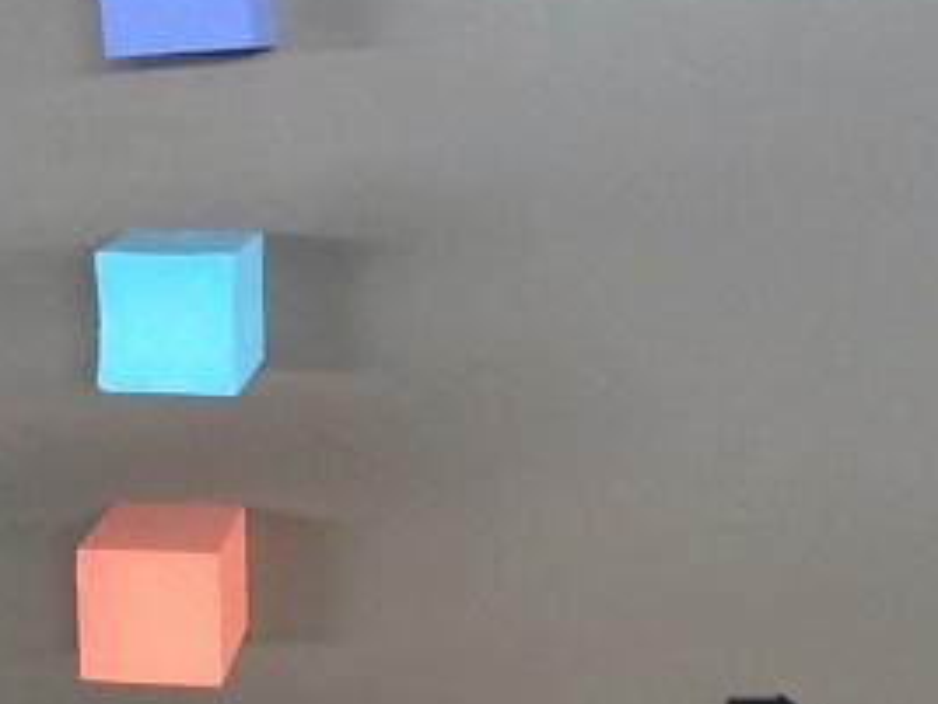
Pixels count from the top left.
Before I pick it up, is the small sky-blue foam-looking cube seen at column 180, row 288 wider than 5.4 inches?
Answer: No.
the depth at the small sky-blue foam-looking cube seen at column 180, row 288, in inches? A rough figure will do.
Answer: 21 inches.
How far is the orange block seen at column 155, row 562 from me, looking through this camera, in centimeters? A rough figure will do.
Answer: 57 centimeters.
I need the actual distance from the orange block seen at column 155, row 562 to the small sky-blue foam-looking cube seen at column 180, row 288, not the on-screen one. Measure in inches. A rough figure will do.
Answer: 5 inches.
